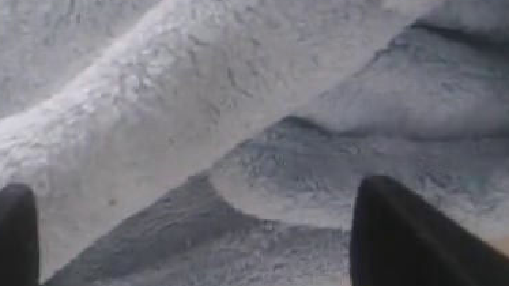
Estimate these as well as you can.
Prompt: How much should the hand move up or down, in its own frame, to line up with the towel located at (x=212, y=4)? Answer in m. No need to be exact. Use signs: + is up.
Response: 0.04

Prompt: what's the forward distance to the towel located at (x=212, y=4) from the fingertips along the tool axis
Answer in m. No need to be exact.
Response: 0.02

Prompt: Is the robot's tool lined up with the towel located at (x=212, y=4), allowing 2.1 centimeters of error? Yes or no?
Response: No

